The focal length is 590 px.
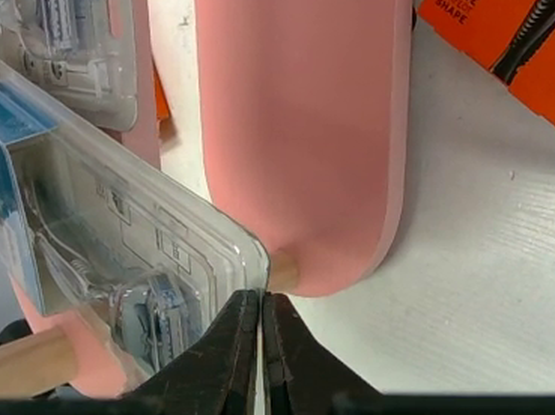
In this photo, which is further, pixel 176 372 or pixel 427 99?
pixel 427 99

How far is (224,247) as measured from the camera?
0.158 meters

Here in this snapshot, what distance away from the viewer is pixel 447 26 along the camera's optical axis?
0.966ft

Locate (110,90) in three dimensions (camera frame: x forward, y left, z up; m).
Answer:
(0.211, 0.060, 0.042)

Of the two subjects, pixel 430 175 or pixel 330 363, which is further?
pixel 430 175

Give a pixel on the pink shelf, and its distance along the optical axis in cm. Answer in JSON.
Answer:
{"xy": [303, 53], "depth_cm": 36.5}

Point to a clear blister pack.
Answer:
(107, 241)

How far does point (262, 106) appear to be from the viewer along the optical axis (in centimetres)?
40.3

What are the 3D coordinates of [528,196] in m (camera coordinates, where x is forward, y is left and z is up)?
(0.308, -0.129, 0.006)

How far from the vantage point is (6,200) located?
0.809 ft

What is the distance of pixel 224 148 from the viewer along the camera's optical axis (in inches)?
17.53

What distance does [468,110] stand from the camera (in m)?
0.322

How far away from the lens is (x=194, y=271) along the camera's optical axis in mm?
172

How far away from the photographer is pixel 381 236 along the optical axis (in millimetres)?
353

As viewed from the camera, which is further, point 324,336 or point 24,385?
point 324,336

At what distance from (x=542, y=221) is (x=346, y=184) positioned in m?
0.112

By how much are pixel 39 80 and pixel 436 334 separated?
0.270m

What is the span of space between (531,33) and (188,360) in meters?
0.237

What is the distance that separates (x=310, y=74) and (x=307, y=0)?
43mm
